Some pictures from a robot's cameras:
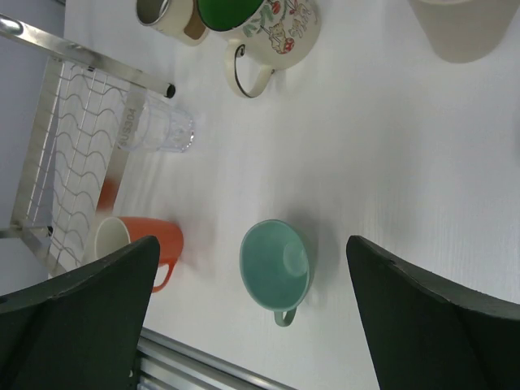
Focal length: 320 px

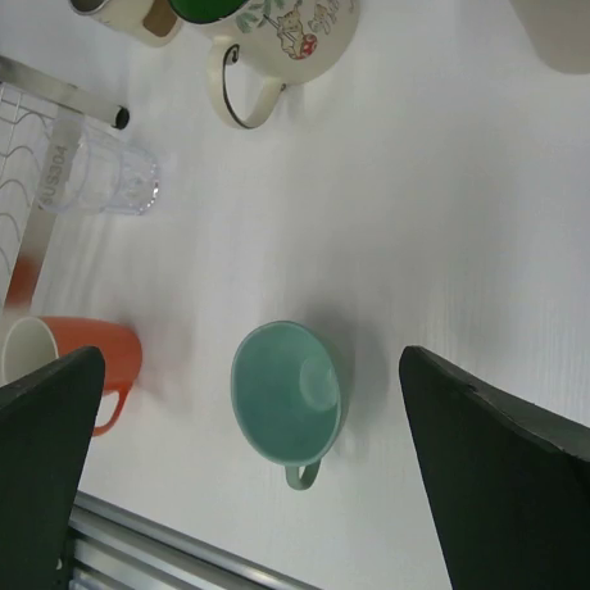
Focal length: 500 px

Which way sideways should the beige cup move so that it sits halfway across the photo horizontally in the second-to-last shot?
right

